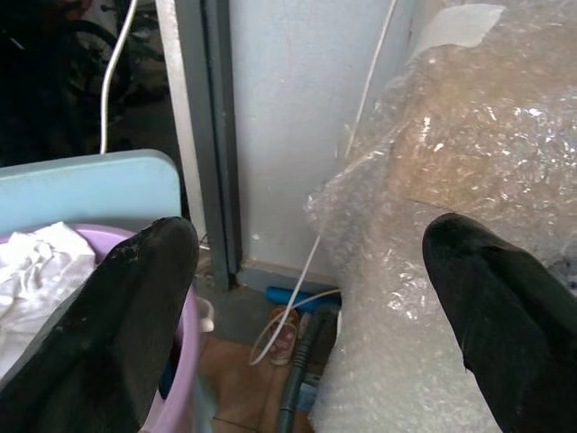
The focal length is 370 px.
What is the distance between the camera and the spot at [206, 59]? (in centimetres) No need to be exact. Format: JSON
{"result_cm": 69}

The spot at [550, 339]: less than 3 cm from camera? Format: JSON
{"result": false}

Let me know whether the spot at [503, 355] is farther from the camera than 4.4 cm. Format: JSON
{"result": true}

